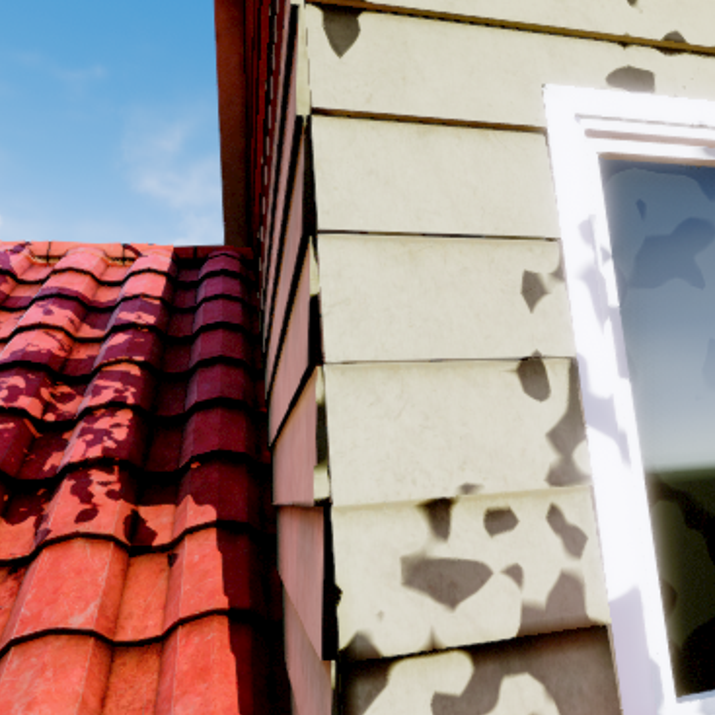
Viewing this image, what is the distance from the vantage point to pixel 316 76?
124 cm

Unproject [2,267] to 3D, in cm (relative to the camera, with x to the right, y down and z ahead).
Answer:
(-236, -59, 442)

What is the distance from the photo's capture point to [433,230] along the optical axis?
1205 mm

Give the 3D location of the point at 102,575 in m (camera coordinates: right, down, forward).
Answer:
(-0.91, 0.79, 2.32)

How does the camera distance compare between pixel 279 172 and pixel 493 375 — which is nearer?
pixel 493 375

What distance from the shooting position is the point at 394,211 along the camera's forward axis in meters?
1.20

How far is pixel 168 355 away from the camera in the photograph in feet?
12.3

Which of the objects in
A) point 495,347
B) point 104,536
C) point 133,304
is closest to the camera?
point 495,347

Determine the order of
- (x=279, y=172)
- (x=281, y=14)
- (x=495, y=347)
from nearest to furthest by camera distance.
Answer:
(x=495, y=347) → (x=281, y=14) → (x=279, y=172)

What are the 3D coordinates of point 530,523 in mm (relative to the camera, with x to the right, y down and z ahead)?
(323, 307, 1122)

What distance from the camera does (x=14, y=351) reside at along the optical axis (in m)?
3.52

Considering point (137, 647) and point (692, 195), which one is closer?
point (692, 195)

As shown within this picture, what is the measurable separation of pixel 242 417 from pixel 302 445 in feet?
6.22

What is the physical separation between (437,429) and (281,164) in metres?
1.11

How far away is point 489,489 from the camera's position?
111cm

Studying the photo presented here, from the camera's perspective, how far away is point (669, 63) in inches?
56.1

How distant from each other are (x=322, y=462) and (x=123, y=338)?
2949 millimetres

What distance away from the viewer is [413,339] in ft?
3.78

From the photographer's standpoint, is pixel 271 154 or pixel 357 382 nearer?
pixel 357 382

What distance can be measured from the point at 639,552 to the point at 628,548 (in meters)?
0.04

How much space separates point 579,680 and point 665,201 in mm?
1042

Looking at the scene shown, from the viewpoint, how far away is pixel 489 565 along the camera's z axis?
3.57 feet

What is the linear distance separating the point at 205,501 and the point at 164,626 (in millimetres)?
550
